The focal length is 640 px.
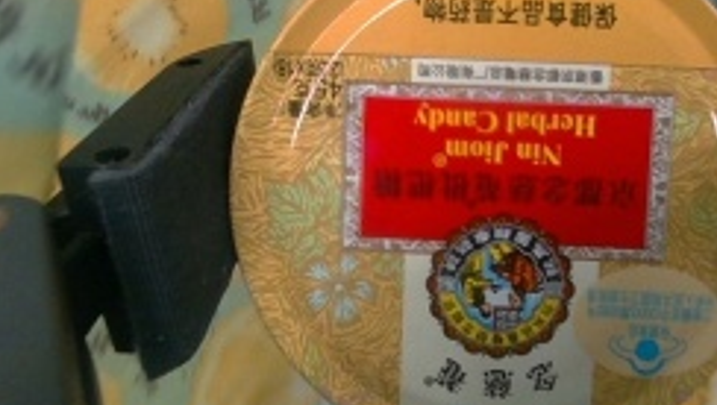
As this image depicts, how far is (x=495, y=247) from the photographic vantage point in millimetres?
80

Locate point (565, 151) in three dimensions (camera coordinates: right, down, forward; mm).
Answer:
(26, -6, 77)

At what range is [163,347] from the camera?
0.081 meters

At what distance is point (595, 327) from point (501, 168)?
2.4cm

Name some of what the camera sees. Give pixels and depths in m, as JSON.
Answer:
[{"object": "round yellow candy tin", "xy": [503, 189], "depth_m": 0.079}]

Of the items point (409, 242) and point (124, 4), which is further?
point (124, 4)

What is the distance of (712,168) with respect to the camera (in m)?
0.075

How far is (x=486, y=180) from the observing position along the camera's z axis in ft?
0.261

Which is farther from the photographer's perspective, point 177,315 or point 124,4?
point 124,4

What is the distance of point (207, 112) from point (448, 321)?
0.136 ft

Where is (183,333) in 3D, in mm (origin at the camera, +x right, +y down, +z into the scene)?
(-21, 16, 82)

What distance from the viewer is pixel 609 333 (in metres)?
0.080

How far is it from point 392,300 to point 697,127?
45 millimetres

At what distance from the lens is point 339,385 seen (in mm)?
88

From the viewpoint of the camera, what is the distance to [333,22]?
0.262 feet

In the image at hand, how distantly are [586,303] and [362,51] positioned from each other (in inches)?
1.69

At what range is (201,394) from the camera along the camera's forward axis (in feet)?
0.574
